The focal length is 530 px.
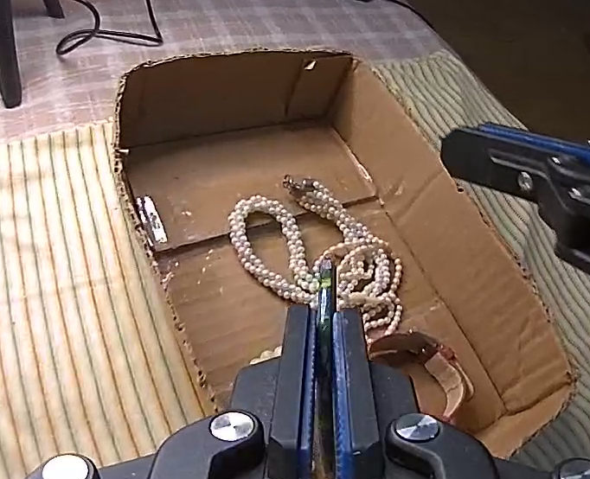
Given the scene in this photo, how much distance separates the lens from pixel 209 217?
30.4cm

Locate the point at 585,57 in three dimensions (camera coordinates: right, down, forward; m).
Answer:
(0.907, -0.553, 1.421)

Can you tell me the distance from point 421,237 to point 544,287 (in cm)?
11.1

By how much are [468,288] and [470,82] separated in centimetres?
24.5

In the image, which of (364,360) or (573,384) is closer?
(364,360)

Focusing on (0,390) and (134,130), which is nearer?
(0,390)

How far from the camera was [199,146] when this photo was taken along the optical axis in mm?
333

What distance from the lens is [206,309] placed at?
10.92 inches

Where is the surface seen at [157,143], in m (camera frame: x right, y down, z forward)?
(-0.087, -0.059, 0.324)

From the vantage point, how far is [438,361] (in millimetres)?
274

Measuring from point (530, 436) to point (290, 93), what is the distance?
255 millimetres

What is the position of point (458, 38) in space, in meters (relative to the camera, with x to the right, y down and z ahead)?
(0.417, -0.507, 1.245)

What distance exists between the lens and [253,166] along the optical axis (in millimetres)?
336

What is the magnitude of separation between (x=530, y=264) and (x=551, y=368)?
0.12 m

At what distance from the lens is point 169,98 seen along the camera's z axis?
11.99 inches

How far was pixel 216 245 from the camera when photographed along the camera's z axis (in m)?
0.30

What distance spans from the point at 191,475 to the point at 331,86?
32.0 cm

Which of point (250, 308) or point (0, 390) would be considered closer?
point (0, 390)

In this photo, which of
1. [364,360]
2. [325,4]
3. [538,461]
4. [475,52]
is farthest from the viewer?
[475,52]

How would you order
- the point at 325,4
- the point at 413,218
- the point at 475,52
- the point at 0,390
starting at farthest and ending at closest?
1. the point at 475,52
2. the point at 325,4
3. the point at 413,218
4. the point at 0,390

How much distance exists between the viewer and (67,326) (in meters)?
0.25

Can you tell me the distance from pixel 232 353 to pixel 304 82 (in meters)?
0.18

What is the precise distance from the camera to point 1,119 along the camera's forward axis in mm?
314
